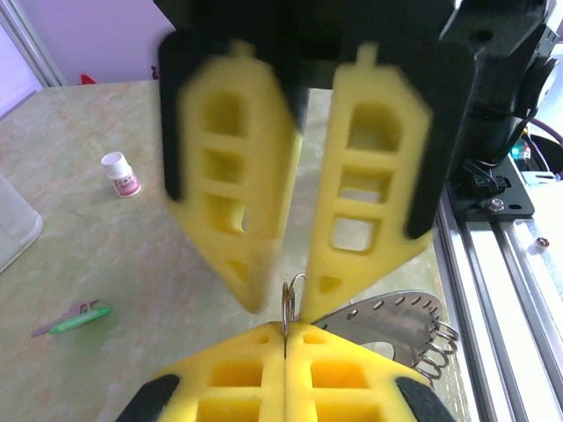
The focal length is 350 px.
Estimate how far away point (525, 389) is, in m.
0.231
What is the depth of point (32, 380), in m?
0.277
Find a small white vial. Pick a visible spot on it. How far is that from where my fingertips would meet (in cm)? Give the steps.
Where the fingertips would meet: pixel (285, 318), depth ≈ 9.5 cm
Small white vial: pixel (120, 173), depth ≈ 40.3 cm
Forward = object depth - fingertip depth = 40.3 - 9.5 = 30.8 cm
Right of the fingertips ≈ -18.9 cm
Down from the fingertips ≈ -7.3 cm
Straight-line distance = sqrt(forward^2 + right^2 + down^2) = sqrt(30.8^2 + (-18.9)^2 + (-7.3)^2) = 36.9 cm
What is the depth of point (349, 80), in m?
0.069
